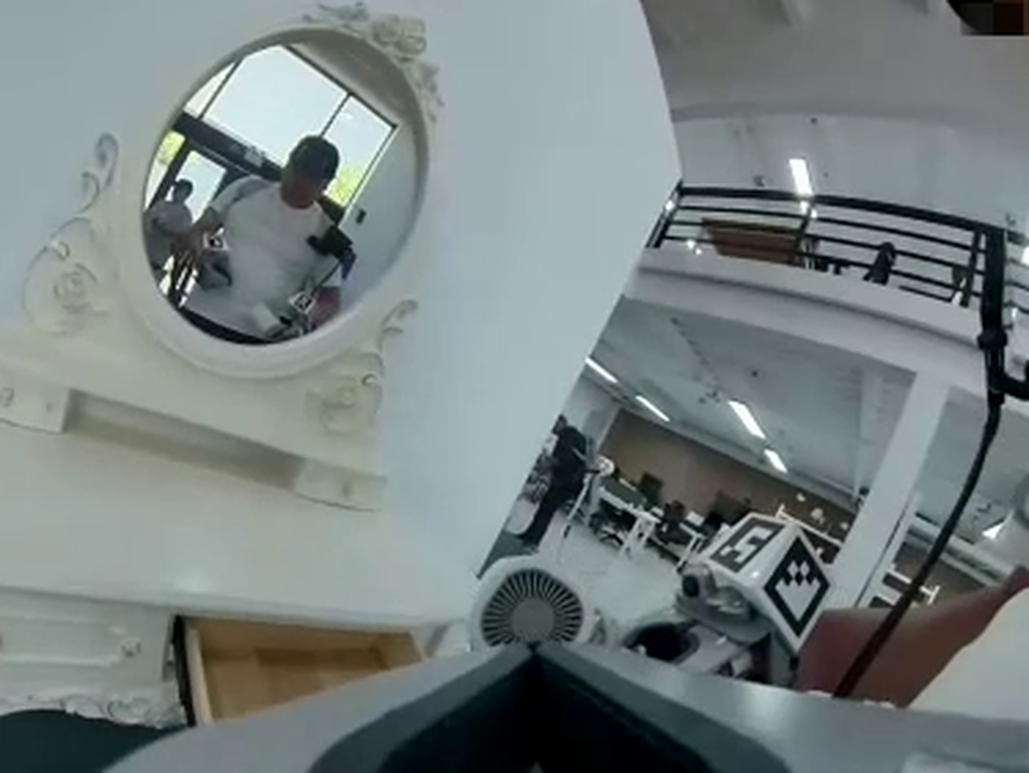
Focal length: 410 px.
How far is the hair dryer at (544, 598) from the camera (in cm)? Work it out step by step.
Actual size ≈ 6.5 cm
Endpoints: (475, 603), (584, 596)
Size in the image = √((584 − 475)² + (603 − 596)²) = 109 px
Distance = focal length × actual size / size in the image = 410 × 6.5 / 109 = 24.4 cm
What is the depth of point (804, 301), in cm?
265.4
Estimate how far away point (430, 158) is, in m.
0.710
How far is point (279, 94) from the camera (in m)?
0.529
